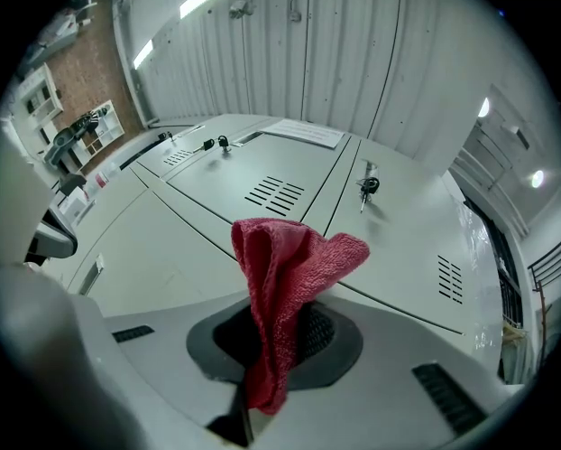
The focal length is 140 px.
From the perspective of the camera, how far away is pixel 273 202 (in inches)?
6.96

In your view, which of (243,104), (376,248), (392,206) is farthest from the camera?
(243,104)

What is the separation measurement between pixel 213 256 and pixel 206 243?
0.064 ft

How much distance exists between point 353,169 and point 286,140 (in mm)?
172

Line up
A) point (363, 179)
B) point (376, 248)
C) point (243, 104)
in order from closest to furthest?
point (376, 248) → point (363, 179) → point (243, 104)

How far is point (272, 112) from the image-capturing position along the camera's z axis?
4.374ft

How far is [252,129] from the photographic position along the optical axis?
1.143 ft

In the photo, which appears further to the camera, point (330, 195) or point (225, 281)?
point (330, 195)

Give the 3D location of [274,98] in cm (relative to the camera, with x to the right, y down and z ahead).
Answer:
(-6.3, -141.0, 119.2)

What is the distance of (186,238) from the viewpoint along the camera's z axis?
0.145 meters

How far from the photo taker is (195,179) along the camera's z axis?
210 mm

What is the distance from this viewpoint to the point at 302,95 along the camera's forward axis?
1.041 m

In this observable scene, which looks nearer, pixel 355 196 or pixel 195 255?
pixel 195 255

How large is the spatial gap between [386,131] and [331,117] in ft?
1.789

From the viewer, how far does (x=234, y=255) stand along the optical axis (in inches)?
5.31

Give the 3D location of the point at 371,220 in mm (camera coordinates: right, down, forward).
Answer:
(120, -5, 161)

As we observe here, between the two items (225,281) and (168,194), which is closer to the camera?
(225,281)

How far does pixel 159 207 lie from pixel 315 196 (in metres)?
0.243

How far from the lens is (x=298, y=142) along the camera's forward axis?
29.1 centimetres

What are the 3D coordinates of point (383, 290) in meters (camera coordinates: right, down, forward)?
(0.105, 0.067, 0.112)

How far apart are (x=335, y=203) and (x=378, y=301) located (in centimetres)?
12.7

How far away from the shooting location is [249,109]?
1.428 metres

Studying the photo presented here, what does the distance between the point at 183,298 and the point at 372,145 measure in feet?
1.702
